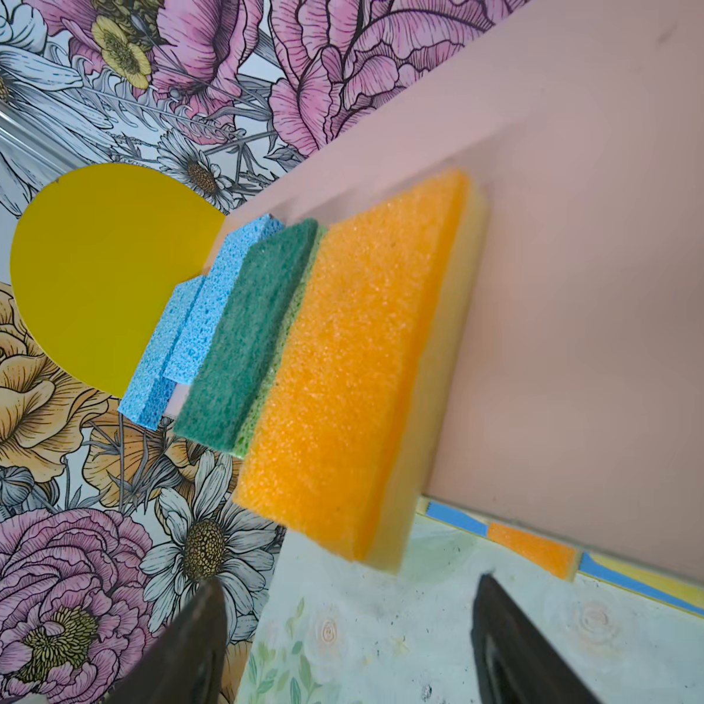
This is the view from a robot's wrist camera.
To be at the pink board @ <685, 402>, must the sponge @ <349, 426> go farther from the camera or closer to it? Closer.
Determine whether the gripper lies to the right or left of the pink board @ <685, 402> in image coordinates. Left.
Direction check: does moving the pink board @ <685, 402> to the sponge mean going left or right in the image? Left.
